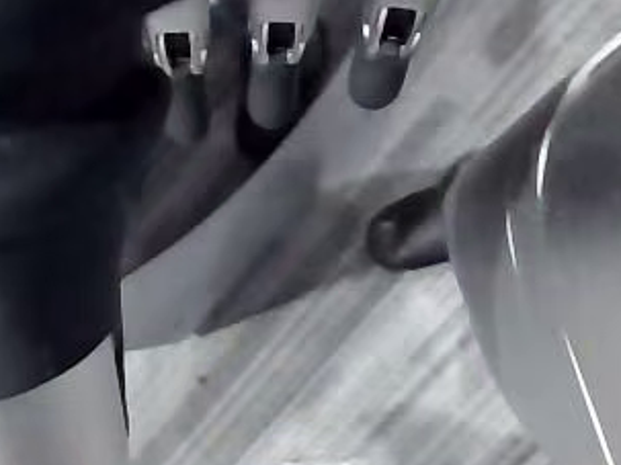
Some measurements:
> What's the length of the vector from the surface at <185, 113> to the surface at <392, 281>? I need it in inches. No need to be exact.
Around 17 in, point to point.
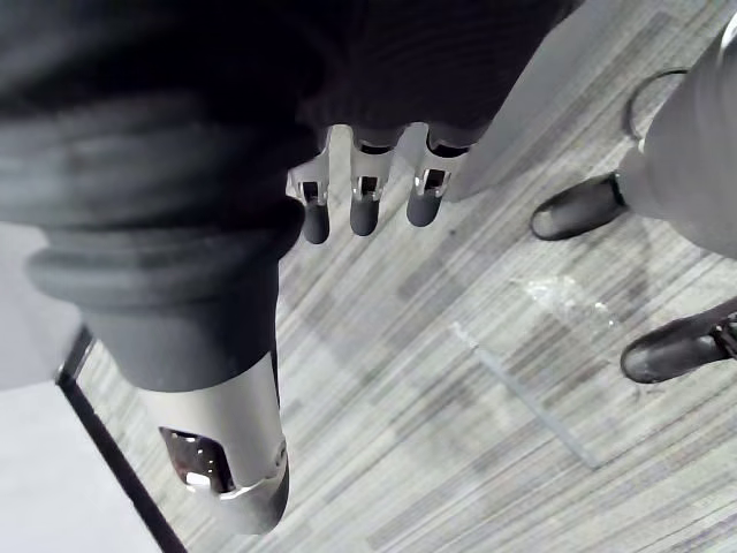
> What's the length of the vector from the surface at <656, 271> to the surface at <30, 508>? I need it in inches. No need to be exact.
Around 54 in, point to point.
